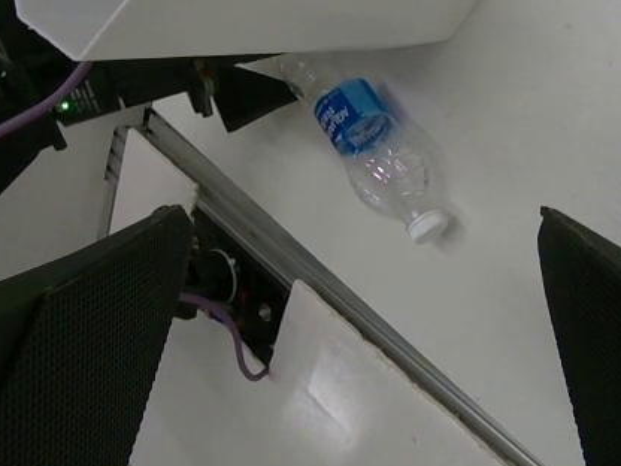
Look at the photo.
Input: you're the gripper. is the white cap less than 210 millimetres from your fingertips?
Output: No
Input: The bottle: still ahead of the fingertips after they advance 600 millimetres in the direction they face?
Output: No
